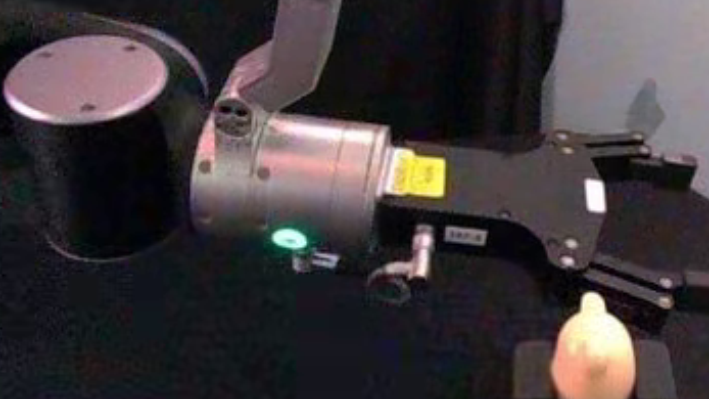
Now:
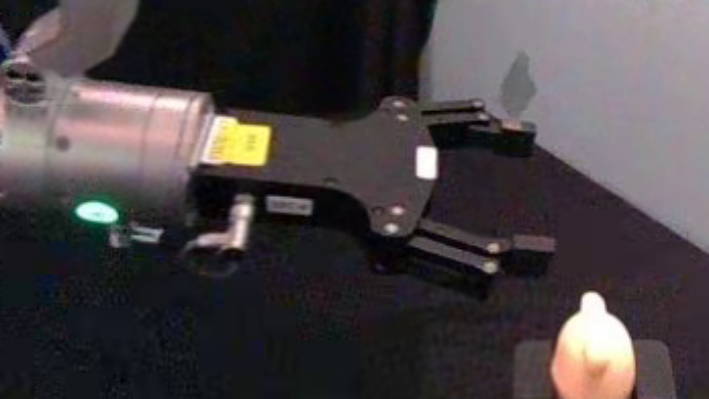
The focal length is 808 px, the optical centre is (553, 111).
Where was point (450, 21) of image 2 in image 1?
[574, 47]
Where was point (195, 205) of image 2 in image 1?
[376, 234]
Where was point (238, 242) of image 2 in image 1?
[421, 271]
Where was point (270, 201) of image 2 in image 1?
[448, 231]
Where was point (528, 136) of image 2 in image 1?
[689, 169]
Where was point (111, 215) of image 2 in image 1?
[301, 242]
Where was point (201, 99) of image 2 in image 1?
[383, 132]
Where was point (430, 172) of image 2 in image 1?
[599, 206]
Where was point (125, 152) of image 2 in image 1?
[318, 182]
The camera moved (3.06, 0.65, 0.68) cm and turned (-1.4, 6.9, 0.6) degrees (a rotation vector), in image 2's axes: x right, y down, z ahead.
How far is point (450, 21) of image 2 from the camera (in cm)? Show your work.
In image 1: (574, 47)
Lens distortion: small
Corrected for the turn = (574, 47) rotated by (1.4, -6.9, -0.6) degrees = (476, 27)
Parallax in x = 476 − 450 = 26 px
Pixels from centre = 476 − 553 = -77 px
Depth = (focal length × move right − pixels from centre × move ahead) ÷ parallax = (808 × 3.06 − (-77) × 0.68) ÷ 26 = (2472.48 − (-52.36)) ÷ 26 = 2524.84 ÷ 26 = 97.1 cm
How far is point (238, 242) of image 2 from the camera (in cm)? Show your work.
In image 1: (421, 271)
Lens distortion: small
Corrected for the turn = (421, 271) rotated by (1.4, -6.9, -0.6) degrees = (321, 257)
Parallax in x = 321 − 238 = 83 px
Pixels from centre = 321 − 553 = -232 px
Depth = (focal length × move right − pixels from centre × move ahead) ÷ parallax = (808 × 3.06 − (-232) × 0.68) ÷ 83 = (2472.48 − (-157.76)) ÷ 83 = 2630.24 ÷ 83 = 31.7 cm
